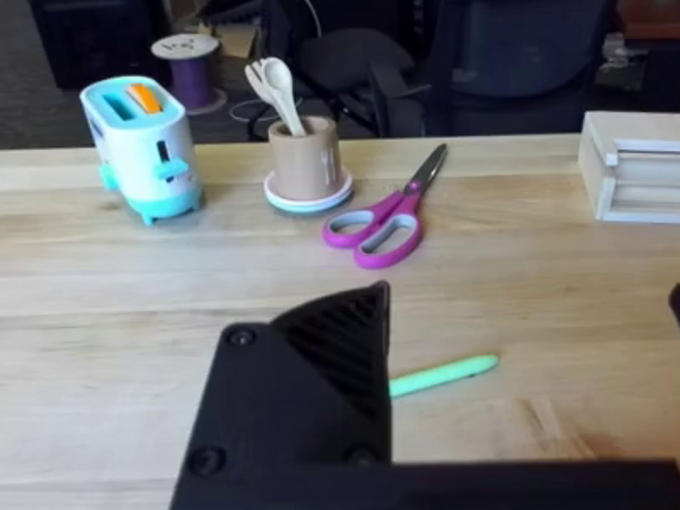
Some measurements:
| further back: pixel (51,62) or pixel (301,228) | Pixel (51,62). |
| further back: pixel (417,408) or pixel (73,250) | Pixel (73,250). |
| further back: pixel (269,283) or pixel (320,107) | Pixel (320,107). |
| pixel (75,369) depth estimate | 16.7 inches. |
| true distance pixel (269,283) to pixel (75,369) | 5.6 inches. |
